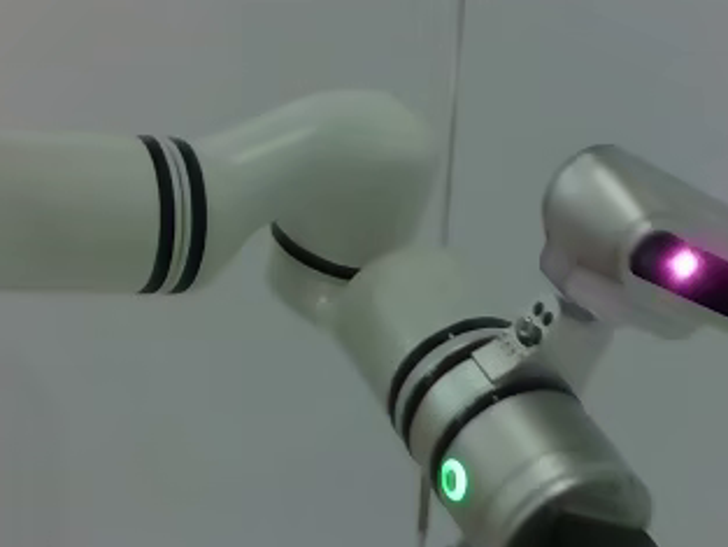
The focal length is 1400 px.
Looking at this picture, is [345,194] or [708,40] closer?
[345,194]

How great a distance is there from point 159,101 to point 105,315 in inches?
4.67

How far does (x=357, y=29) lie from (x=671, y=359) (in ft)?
0.841

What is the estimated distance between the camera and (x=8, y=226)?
0.456 meters

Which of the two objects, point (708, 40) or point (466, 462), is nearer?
point (466, 462)

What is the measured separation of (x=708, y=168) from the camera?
80.3 cm

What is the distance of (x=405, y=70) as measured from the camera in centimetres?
78.4

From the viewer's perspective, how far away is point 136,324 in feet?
2.528

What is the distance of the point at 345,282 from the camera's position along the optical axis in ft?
1.879

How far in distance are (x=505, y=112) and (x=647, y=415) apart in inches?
7.49

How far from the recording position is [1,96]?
76.2cm

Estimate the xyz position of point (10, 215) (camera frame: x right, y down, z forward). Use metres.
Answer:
(-0.112, -0.018, 0.455)

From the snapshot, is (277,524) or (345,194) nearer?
(345,194)

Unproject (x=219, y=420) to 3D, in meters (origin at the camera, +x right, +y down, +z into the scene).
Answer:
(-0.080, 0.081, 0.775)

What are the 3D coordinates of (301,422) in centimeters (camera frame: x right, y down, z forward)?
(-3.5, 8.3, 78.0)

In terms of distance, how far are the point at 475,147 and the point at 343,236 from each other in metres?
0.246

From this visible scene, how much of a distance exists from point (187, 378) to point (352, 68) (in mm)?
192

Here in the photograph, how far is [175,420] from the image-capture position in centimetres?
77.3

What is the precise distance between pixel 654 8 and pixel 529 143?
103 millimetres

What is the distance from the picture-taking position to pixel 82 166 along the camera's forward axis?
0.471m

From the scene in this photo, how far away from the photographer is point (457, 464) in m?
0.511
